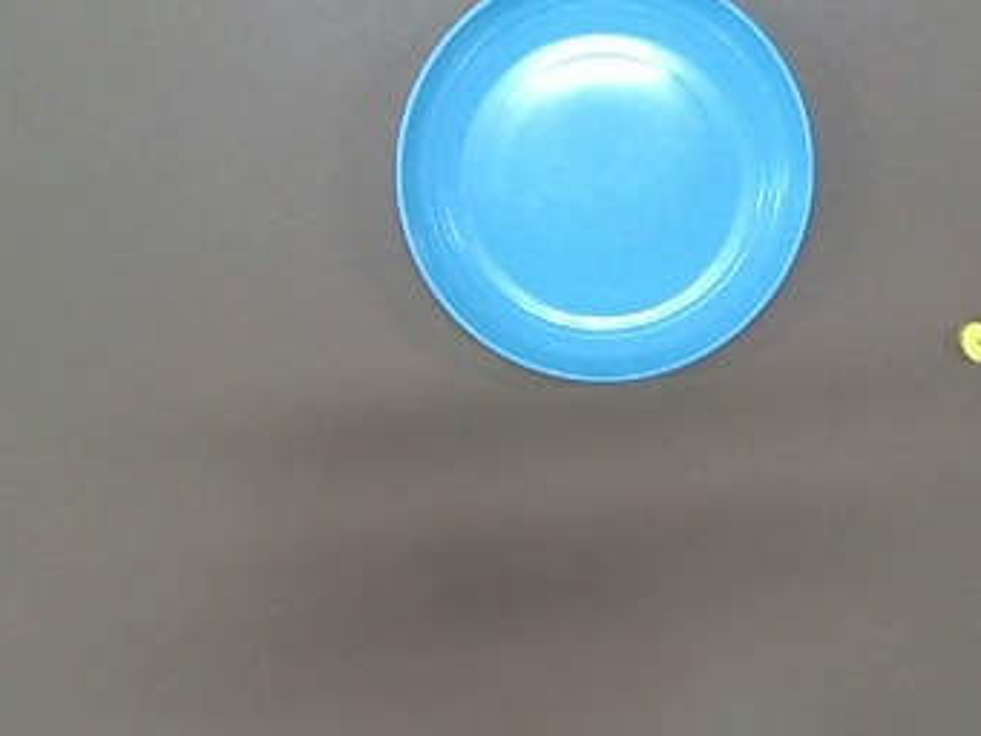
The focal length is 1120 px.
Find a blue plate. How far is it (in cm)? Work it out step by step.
Location: (608, 156)
Edge pixels: (457, 319), (752, 24)
Size in pixels = sqrt((752 - 457)^2 + (319 - 24)^2) = 417 px
Physical size: about 19.6 cm
Distance from the camera = focal length * physical size / size in pixels = 1120 * 19.6 / 417 = 52.6 cm
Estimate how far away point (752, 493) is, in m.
0.583
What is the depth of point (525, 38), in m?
0.528
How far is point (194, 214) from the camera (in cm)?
55.3
